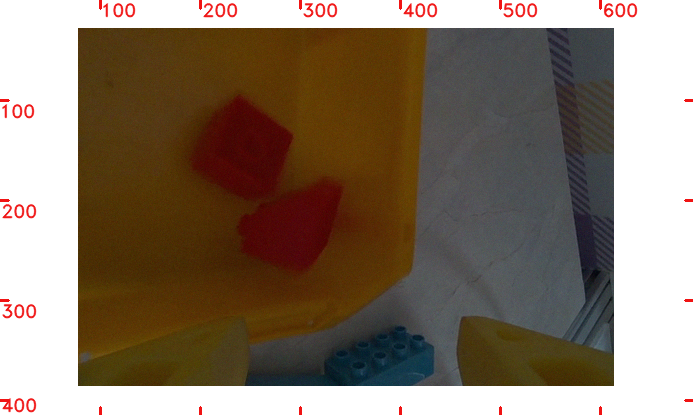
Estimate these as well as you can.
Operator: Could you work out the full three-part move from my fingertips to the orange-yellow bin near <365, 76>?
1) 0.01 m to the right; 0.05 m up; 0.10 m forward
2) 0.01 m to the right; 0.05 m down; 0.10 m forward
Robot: 1
